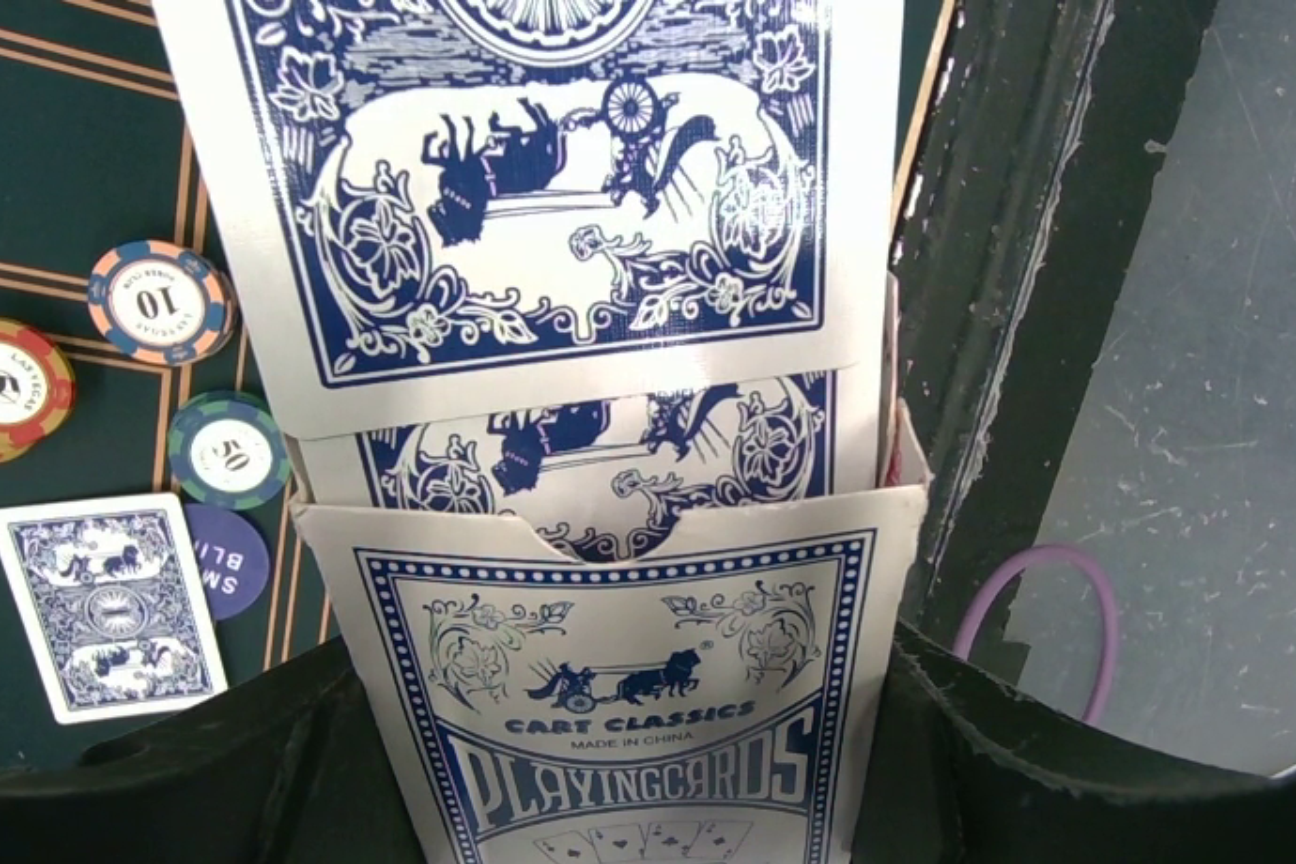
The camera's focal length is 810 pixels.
Let's figure out how wide the blue-backed card seen at (98, 558) is. Answer in mm.
Answer: That'd be about 63 millimeters.
depth of the blue-backed card seen at (98, 558)
Answer in mm.
Answer: That's 289 millimeters.
